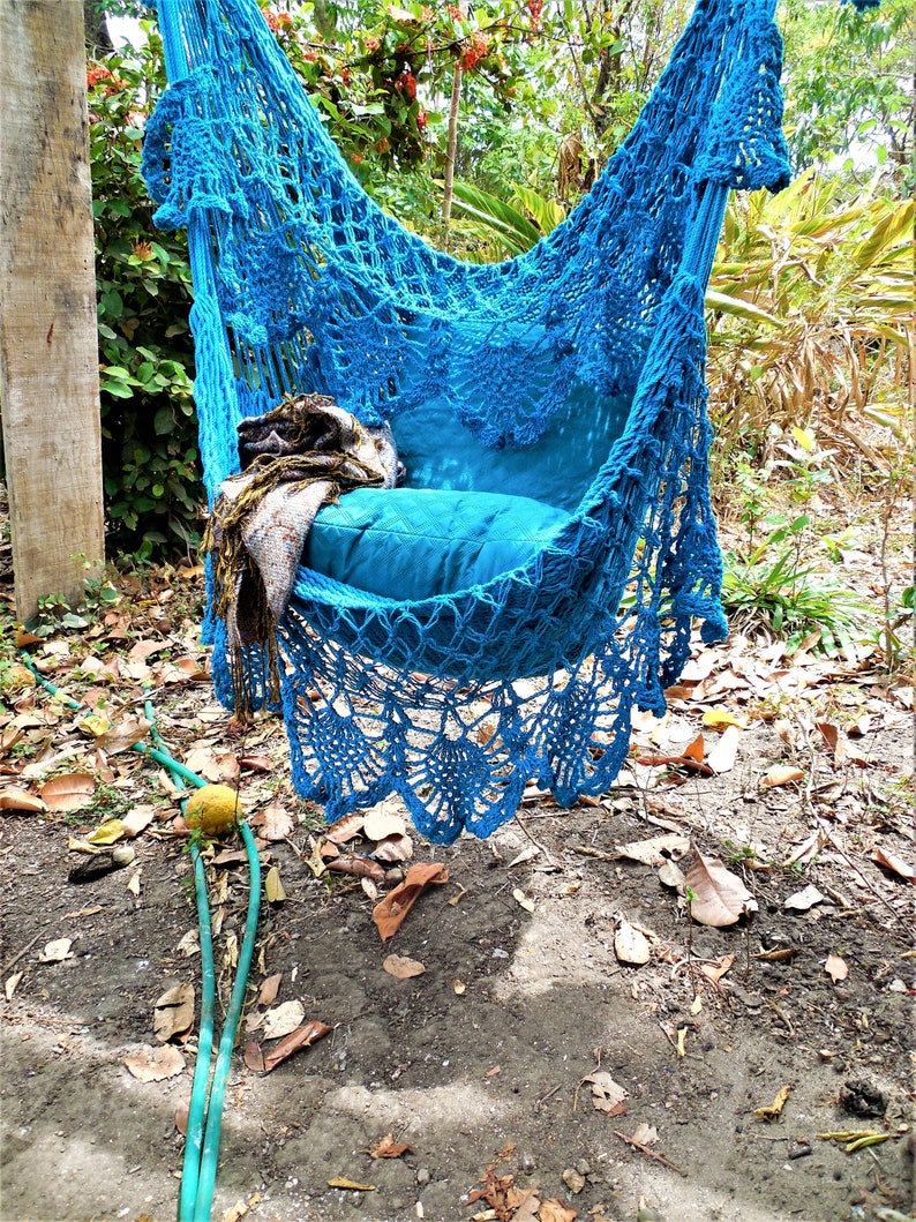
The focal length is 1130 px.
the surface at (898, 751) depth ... 2.38 m
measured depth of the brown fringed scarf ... 1.89 m
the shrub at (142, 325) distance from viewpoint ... 3.32 m
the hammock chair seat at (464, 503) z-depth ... 1.90 m
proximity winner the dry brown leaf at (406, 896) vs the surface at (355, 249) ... the dry brown leaf at (406, 896)
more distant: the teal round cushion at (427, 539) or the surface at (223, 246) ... the surface at (223, 246)
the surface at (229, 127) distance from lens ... 2.33 m
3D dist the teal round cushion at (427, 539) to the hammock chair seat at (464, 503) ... 0.11 m
